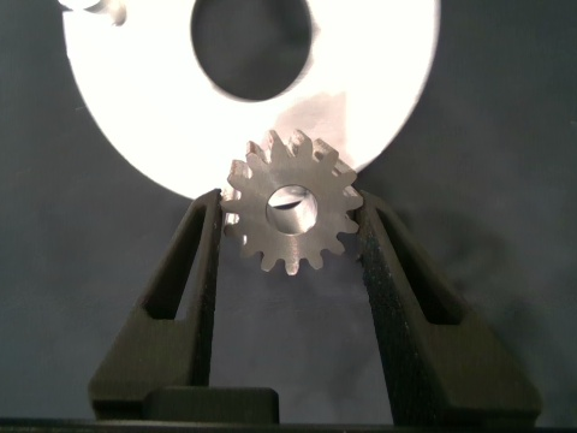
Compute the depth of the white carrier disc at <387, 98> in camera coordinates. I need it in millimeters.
156

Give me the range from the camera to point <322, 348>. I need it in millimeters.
198

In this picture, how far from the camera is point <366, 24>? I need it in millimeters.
147

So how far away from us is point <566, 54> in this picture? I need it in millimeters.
166

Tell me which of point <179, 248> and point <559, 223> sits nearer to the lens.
point <179, 248>

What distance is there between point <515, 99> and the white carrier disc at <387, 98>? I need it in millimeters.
57

